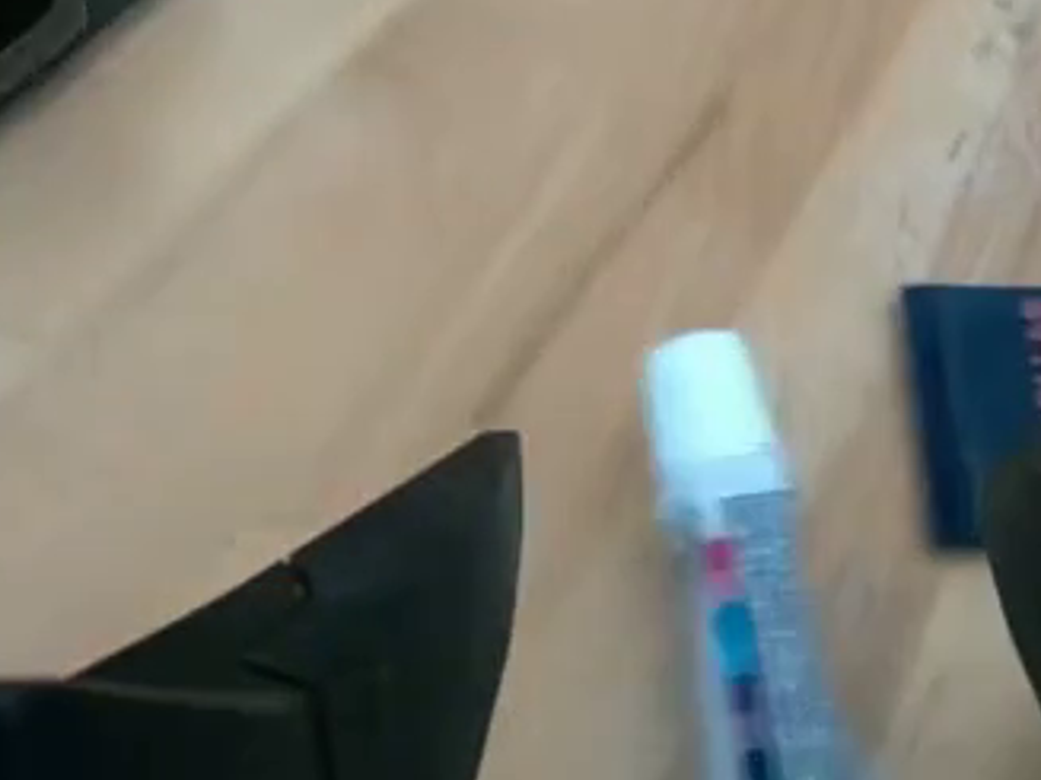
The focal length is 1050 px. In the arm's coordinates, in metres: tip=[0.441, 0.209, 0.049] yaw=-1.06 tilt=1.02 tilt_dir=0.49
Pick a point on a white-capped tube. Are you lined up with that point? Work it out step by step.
White-capped tube: pixel (721, 523)
Where the gripper would land if lowered straight down: (733, 560)
Error right in the picture ≈ -0.001 m
Error up in the picture ≈ 0.004 m
Picture right, in the arm's axes = (cos(yaw), sin(yaw)) = (cos(-1.06), sin(-1.06)) = (0.489, -0.872)
Picture up, in the arm's axes = (-sin(yaw), cos(yaw)) = (0.872, 0.489)
Move = error right × picture right + error up × picture up = -0.001 × (0.489, -0.872) + 0.004 × (0.872, 0.489) = (0.003, 0.003) m
Target = tip + move = (0.441, 0.209) + (0.003, 0.003) = (0.444, 0.212) m
Distance to move = √(0.003² + 0.003²) = 0.004 m
Lined up (within 0.02 m)? 0.004 < 0.02, so yes
